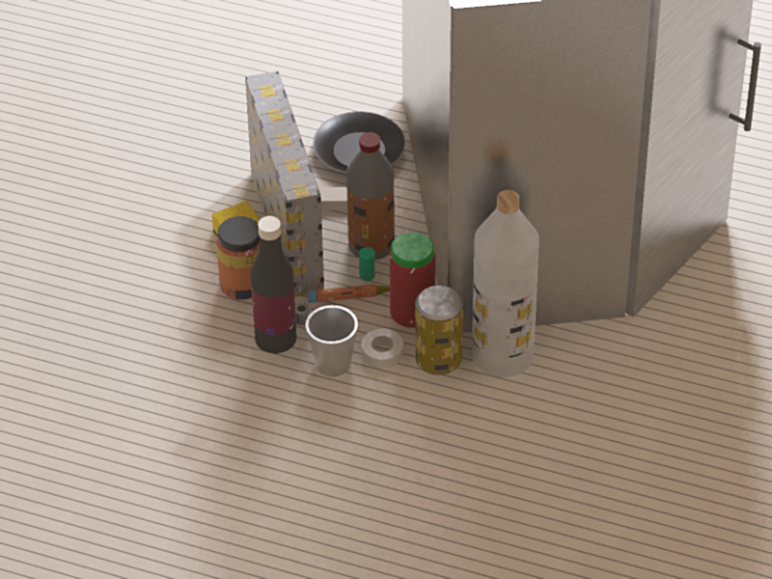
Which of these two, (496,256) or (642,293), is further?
(642,293)

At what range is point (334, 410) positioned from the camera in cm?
369.4

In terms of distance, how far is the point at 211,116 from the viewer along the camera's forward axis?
4117mm

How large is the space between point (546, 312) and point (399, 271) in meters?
0.229

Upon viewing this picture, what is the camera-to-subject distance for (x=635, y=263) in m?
3.733

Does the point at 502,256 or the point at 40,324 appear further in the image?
the point at 40,324

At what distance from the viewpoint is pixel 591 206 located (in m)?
3.640

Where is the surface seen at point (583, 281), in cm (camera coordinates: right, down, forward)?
(28.0, -1.2, 374.7)

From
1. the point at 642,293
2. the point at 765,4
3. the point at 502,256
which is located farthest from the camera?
the point at 765,4

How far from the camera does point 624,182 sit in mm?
3616

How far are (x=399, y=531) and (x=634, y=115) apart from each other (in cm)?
63.9

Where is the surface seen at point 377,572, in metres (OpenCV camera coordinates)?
(-0.011, 0.375, 3.496)

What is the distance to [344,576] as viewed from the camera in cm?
349.2

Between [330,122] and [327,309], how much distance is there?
0.458 meters

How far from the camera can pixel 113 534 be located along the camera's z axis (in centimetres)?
354.5

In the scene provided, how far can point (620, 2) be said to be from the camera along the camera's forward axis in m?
3.380

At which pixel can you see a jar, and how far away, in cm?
[236,255], 377.1 cm

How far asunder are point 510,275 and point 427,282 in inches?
7.37
